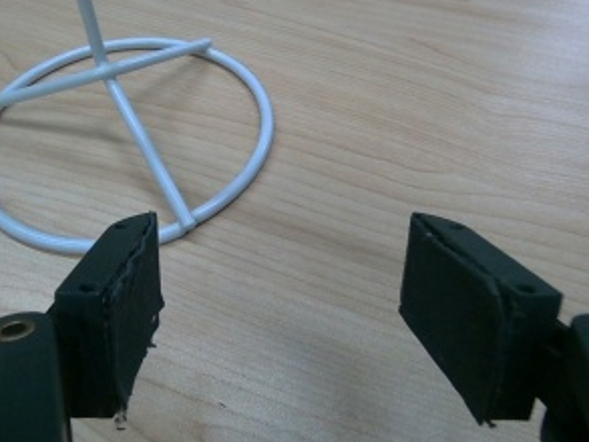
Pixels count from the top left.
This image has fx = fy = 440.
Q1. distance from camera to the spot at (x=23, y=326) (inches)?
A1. It's 2.5 inches away.

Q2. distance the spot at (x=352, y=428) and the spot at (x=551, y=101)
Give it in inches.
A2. Around 7.0 inches, point to point.

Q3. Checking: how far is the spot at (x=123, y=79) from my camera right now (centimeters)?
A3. Its depth is about 21.0 centimeters.

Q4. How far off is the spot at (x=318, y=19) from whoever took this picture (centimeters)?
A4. The spot at (x=318, y=19) sits about 25.0 centimeters away.

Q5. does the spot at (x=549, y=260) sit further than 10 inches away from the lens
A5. nope

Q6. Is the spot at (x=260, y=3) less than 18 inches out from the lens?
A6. yep

